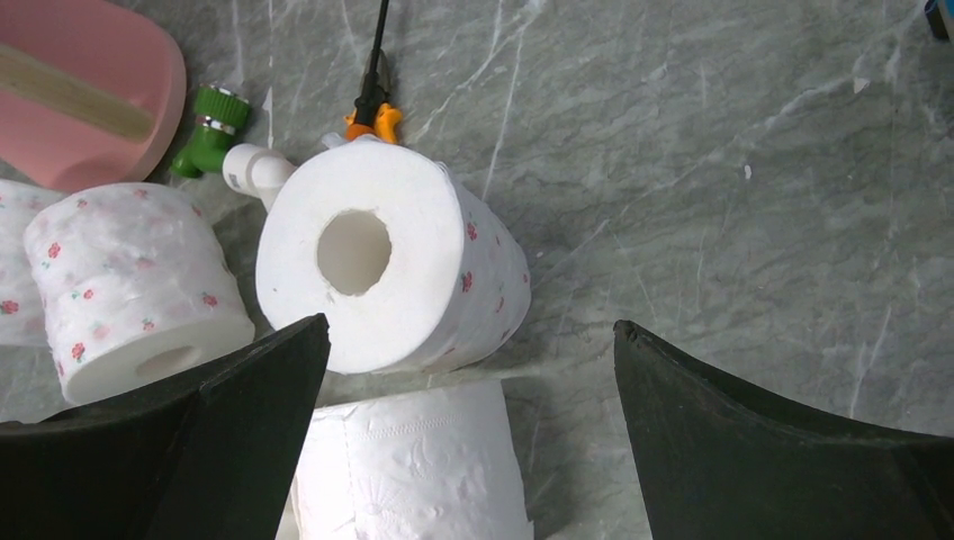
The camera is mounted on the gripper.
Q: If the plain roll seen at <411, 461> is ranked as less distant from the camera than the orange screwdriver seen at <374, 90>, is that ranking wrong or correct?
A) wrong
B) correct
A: B)
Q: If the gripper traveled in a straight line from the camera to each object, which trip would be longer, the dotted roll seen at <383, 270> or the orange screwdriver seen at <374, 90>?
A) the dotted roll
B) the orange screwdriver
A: B)
